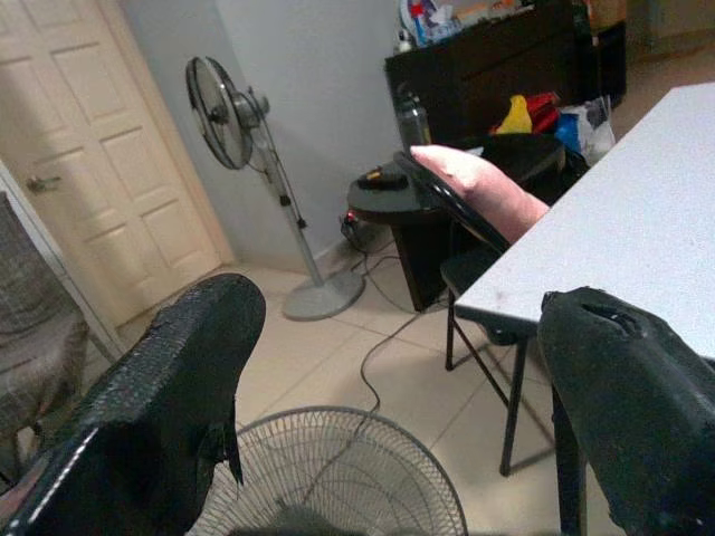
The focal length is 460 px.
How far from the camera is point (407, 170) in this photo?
900 mm

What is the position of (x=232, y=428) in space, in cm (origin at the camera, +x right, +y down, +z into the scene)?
(-2.2, 2.7, 7.8)

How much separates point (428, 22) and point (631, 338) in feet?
6.105

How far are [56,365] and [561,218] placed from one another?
1206mm

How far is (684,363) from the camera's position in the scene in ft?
0.216

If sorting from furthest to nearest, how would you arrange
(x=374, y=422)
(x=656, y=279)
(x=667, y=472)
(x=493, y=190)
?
(x=493, y=190) → (x=374, y=422) → (x=656, y=279) → (x=667, y=472)

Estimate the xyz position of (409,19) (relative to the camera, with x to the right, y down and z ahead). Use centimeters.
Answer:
(18.2, -92.6, 168.0)

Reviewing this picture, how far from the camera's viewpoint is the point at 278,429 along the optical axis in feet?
2.011

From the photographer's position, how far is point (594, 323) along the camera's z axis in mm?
77

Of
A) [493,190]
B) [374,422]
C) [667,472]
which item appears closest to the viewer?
[667,472]

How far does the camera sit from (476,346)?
1.267 m

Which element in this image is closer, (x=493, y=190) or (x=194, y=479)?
(x=194, y=479)

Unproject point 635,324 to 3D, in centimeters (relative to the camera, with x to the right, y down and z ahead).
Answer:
(4.3, 0.9, 7.1)

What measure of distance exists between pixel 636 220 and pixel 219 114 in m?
1.254

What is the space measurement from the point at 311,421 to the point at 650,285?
44.3cm

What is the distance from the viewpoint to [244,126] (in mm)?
1418

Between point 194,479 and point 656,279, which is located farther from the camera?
point 656,279

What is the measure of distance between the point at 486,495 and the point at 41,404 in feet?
3.480

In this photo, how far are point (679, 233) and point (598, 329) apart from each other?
404mm

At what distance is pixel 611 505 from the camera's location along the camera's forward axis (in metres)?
0.076

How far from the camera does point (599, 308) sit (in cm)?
8.1

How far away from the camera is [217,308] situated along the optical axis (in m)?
0.076

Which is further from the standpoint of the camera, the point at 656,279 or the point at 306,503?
the point at 306,503
